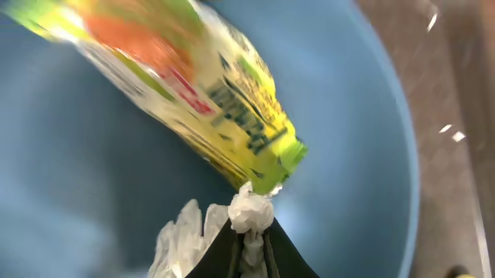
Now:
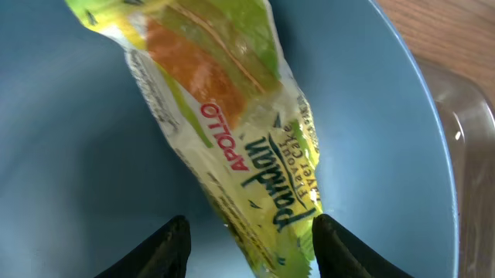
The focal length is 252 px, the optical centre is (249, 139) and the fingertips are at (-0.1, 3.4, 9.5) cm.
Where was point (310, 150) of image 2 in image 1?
[263, 78]
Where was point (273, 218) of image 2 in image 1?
[247, 145]
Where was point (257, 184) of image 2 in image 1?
[225, 119]
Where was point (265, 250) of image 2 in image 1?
[238, 167]
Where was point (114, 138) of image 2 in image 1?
[108, 122]
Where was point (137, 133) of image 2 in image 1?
[122, 113]
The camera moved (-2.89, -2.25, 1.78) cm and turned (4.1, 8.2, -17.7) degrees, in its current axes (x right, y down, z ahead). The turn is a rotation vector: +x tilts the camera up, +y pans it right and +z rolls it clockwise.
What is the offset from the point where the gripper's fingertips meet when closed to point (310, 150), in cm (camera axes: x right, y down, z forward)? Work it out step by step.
Same point in image 1: (263, 78)
Lens distortion: small
Corrected for the turn = (263, 78) rotated by (-4.1, -8.2, 17.7) degrees = (242, 98)
Disparity in x = 242 - 310 = -68 px
Pixels from centre = 242 - 249 = -7 px
Depth = (focal length * move right - pixels from centre * move ahead) / disparity = (252 * (-2.89) - (-7) * 1.78) / (-68) = (-728.28 - (-12.46)) / (-68) = -715.82 / (-68) = 10.5 cm
Right of the camera = (x - centre x) * depth / focal length = (310 - 249) * 10.5 / 252 = 2.5 cm
Down from the camera = (y - centre y) * depth / focal length = (150 - 139) * 10.5 / 252 = 0.5 cm
From the fingertips = (right, down, depth) - fingertips = (2.5, 0.5, 10.5) - (-0.1, 3.4, 9.5) = (2.6, -2.9, 1.0) cm
Between the fingers? no
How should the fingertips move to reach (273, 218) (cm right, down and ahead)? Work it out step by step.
Same point in image 1: (247, 145)
Lens distortion: small
Corrected for the turn = (247, 145) rotated by (-4.1, -8.2, 17.7) degrees = (207, 157)
Disparity in x = 207 - 273 = -66 px
Pixels from centre = 207 - 249 = -42 px
Depth = (focal length * move right - pixels from centre * move ahead) / disparity = (252 * (-2.89) - (-42) * 1.78) / (-66) = (-728.28 - (-74.76)) / (-66) = -653.52 / (-66) = 9.9 cm
Right of the camera = (x - centre x) * depth / focal length = (273 - 249) * 9.9 / 252 = 0.9 cm
Down from the camera = (y - centre y) * depth / focal length = (218 - 139) * 9.9 / 252 = 3.1 cm
From the fingertips = (right, down, depth) - fingertips = (0.9, 3.1, 9.9) - (-0.1, 3.4, 9.5) = (1.0, -0.3, 0.4) cm
Between the fingers? yes
